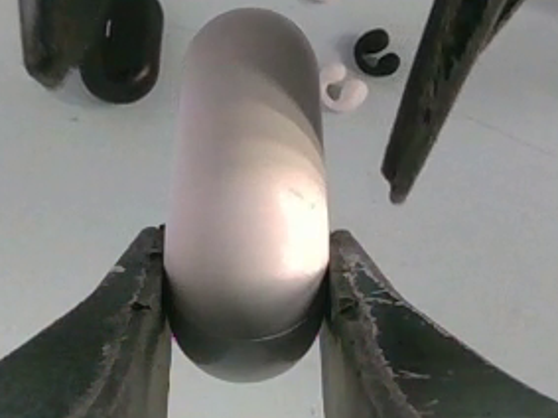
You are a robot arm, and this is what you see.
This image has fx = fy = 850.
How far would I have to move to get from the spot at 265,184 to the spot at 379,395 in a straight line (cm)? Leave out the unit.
4.7

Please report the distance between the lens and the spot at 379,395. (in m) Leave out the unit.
0.081

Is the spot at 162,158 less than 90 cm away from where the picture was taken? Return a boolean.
true

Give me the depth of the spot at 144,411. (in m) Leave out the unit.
0.096

